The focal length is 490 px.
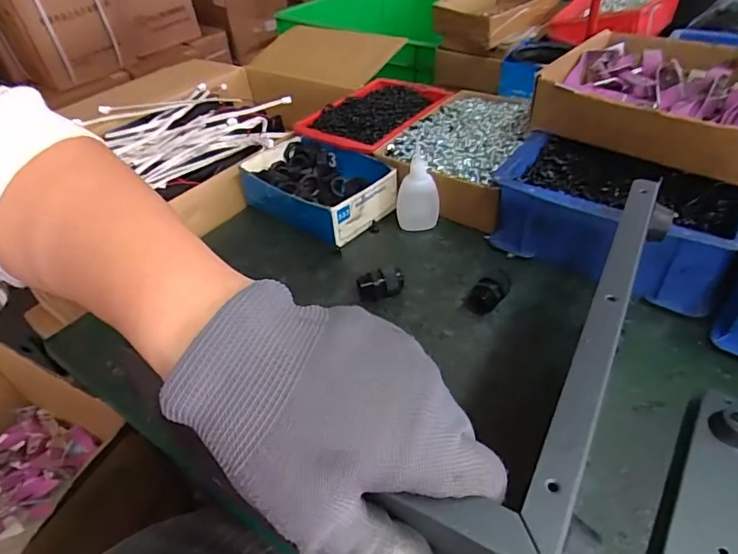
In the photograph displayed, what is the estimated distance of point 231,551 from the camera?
42.8cm

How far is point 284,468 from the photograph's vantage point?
0.157m

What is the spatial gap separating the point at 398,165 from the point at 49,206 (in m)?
0.378

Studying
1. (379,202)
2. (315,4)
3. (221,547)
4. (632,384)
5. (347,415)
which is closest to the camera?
(347,415)

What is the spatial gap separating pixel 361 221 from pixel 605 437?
12.17 inches

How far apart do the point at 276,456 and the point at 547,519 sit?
9.3 cm

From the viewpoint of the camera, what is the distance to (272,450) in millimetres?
157

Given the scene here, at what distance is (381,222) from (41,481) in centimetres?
65.7

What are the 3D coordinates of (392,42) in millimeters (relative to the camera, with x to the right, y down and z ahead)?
(38, -383, 793)

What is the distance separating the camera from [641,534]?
11.78 inches

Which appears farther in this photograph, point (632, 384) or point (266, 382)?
point (632, 384)

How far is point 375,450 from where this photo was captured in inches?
6.17

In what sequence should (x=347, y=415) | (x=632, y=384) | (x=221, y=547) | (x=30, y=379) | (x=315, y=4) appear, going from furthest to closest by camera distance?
(x=315, y=4)
(x=30, y=379)
(x=221, y=547)
(x=632, y=384)
(x=347, y=415)

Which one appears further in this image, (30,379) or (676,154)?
(30,379)

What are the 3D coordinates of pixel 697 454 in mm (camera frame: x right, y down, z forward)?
(213, 115, 315)

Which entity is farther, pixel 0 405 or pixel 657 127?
pixel 0 405

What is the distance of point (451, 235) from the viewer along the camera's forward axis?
527 mm

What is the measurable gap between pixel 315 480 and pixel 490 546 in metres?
0.062

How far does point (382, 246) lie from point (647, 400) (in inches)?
11.14

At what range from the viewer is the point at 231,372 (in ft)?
0.532

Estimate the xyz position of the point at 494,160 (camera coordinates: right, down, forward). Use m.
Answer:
(0.132, -0.123, 0.512)

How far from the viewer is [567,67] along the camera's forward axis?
528mm

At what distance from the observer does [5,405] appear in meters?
0.846
